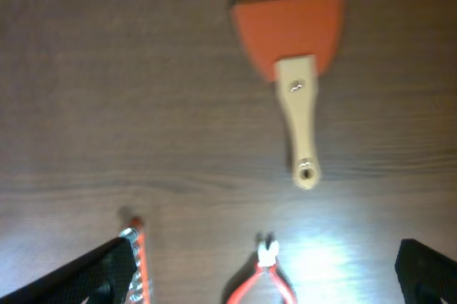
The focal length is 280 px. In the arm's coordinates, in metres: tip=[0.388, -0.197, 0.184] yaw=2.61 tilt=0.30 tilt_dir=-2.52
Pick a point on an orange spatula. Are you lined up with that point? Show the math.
Orange spatula: at (288, 28)
Spot straight below the gripper: (239, 155)
Gap right in the image ~ 0.045 m
Gap up in the image ~ 0.123 m
Image right, in the arm's axes = (cos(yaw), sin(yaw)) = (cos(2.61), sin(2.61)) = (-0.862, 0.507)
Image up, in the arm's axes = (-sin(yaw), cos(yaw)) = (-0.507, -0.862)
Move = gap right * image right + gap up * image up = 0.045 * (-0.862, 0.507) + 0.123 * (-0.507, -0.862) = (-0.101, -0.083) m
Goal = tip + move = (0.388, -0.197) + (-0.101, -0.083) = (0.287, -0.280) m
Length of the move = sqrt((-0.101)**2 + (-0.083)**2) = 0.131 m
Lined up (within 0.02 m)? 0.131 >= 0.02, so no
